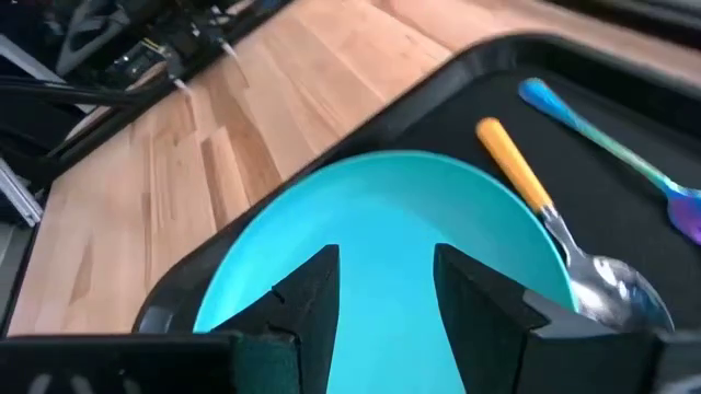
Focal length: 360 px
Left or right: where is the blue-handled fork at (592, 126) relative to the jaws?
I'm going with right.

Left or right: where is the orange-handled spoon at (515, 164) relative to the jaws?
I'm going with right.

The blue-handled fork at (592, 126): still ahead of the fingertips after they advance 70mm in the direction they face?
yes

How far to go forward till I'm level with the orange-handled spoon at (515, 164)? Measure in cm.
The orange-handled spoon at (515, 164): 15.5cm.

